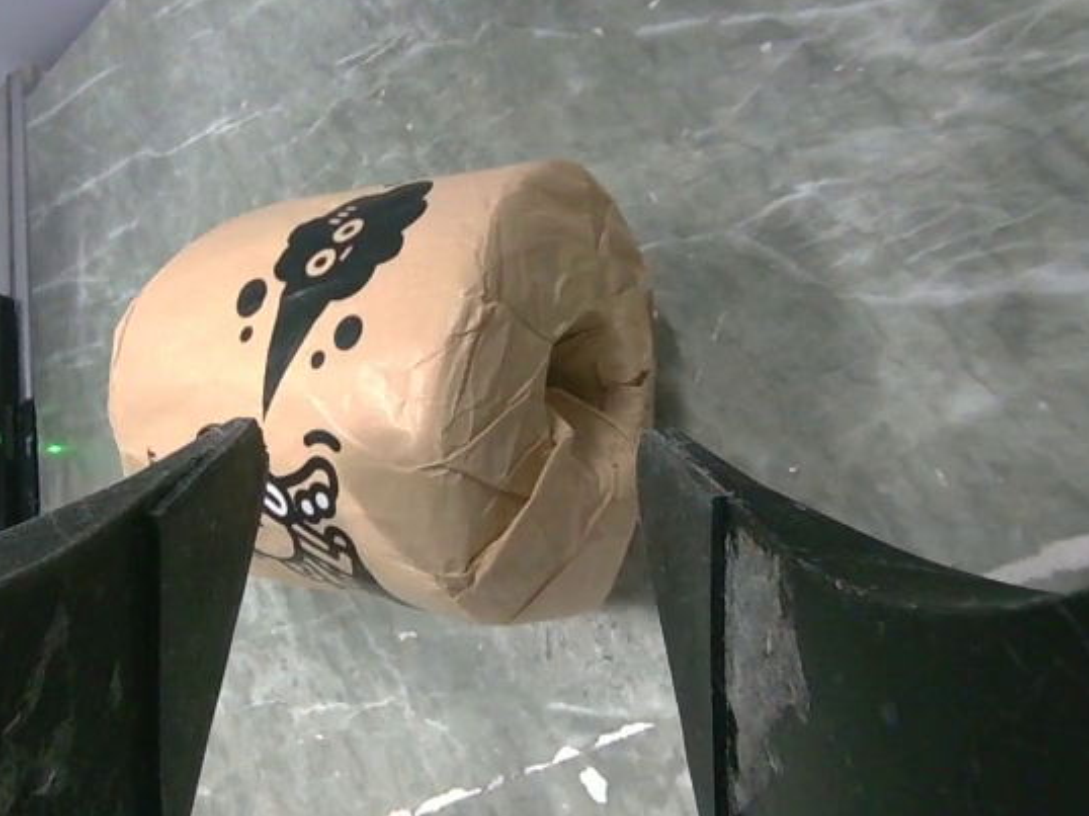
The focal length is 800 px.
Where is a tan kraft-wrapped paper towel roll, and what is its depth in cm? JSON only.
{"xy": [436, 351], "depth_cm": 14.8}
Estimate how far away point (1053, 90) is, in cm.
19.1
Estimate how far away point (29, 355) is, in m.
0.455
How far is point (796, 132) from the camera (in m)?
0.226
